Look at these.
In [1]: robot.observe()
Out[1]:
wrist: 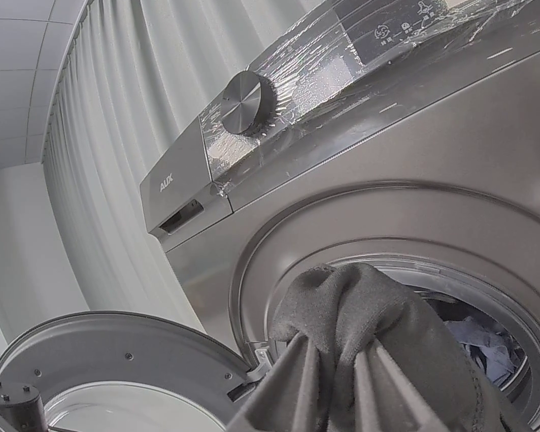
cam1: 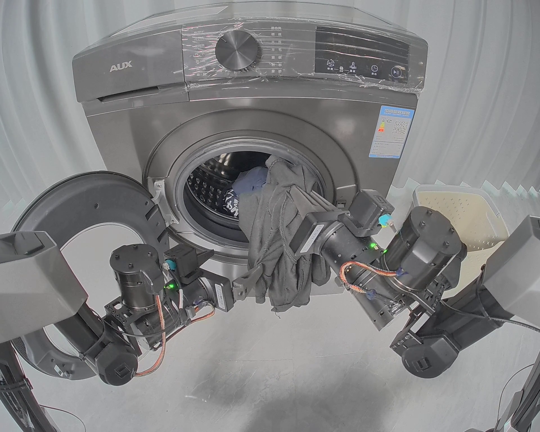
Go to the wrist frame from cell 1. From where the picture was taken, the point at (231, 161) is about 0.262 m away.
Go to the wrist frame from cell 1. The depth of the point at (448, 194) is 0.159 m.
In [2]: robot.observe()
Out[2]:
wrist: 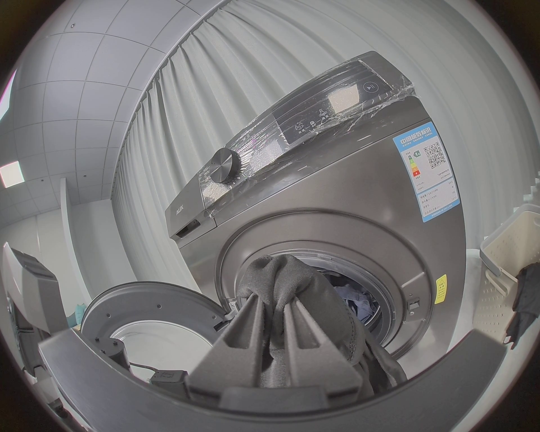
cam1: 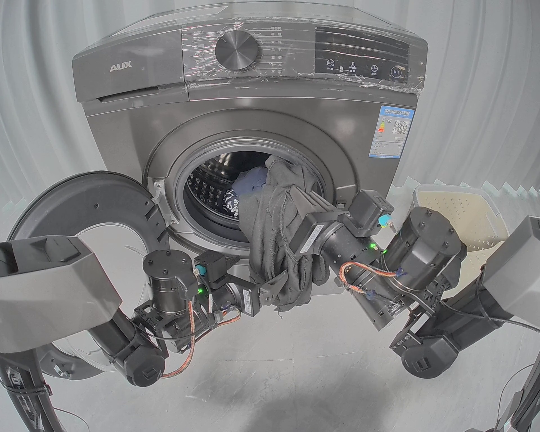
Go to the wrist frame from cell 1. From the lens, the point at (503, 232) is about 0.142 m away.
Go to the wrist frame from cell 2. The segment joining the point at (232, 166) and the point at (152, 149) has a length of 1.707 m.
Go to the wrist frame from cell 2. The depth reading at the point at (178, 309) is 0.256 m.
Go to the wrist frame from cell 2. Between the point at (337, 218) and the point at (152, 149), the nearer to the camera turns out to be the point at (337, 218).
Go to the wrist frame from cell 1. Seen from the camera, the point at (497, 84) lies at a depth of 0.113 m.
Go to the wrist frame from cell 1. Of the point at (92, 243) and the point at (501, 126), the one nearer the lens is the point at (501, 126).
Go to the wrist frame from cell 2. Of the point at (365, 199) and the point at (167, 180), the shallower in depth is the point at (365, 199).
